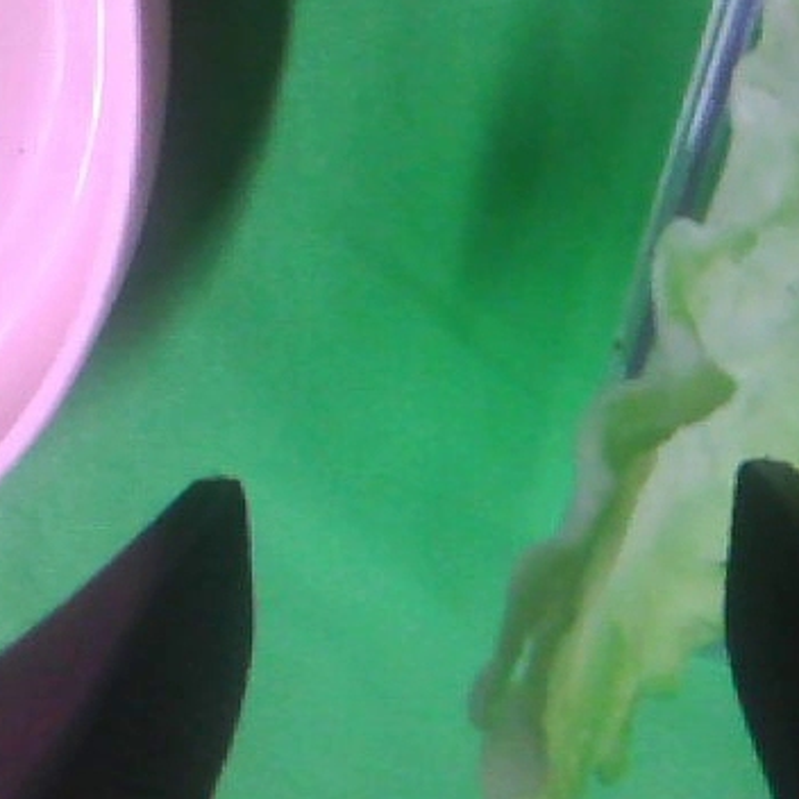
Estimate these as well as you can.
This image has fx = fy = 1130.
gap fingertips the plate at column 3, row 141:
0.101 meters.
